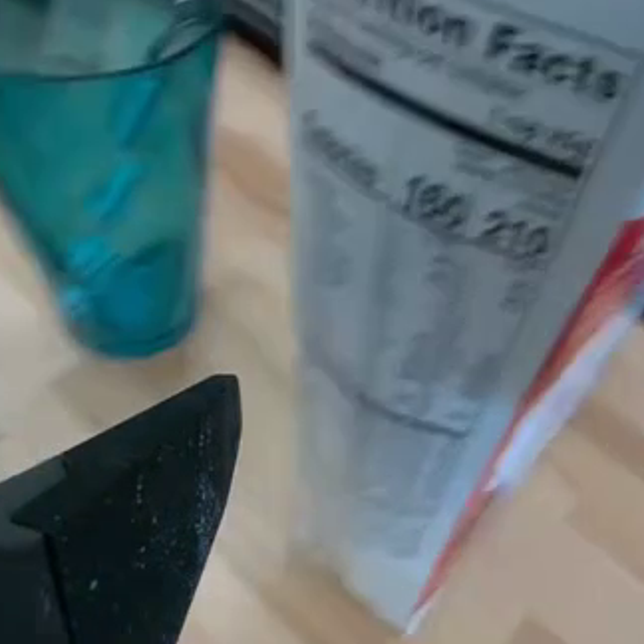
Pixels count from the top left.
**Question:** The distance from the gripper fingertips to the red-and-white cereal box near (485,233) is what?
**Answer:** 33 mm

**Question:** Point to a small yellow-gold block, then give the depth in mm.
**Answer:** no small yellow-gold block in view

